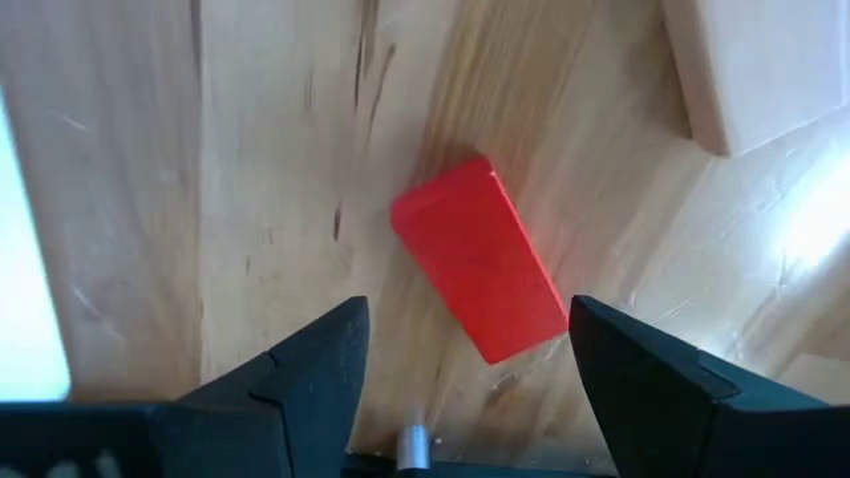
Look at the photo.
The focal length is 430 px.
Prompt: How big is the sideways gap from the hand to the red block at [456, 219], and which way?
Response: Left by 0.4 cm

Prompt: How far is it, along the gripper's heading, from the fingertips to the red block at [456, 219]?
Response: 1.4 cm

